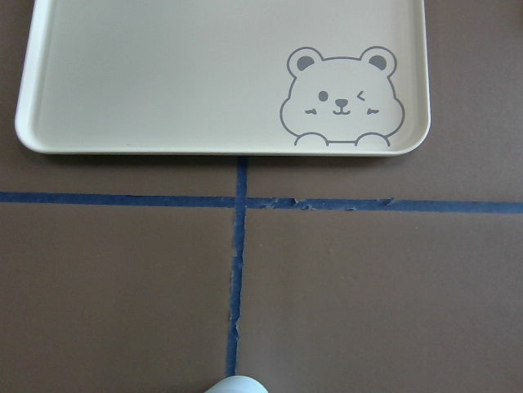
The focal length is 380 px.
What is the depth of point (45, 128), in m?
0.36
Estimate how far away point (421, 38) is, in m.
0.35
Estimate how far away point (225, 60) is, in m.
0.36
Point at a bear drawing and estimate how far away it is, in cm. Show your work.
Pixel: (341, 100)
Edges: (288, 96), (395, 96)
Apparent size = 395 − 288 = 107 px
Physical size ≈ 9.9 cm
Depth = focal length × physical size / apparent size = 380 × 9.9 / 107 = 35.2 cm
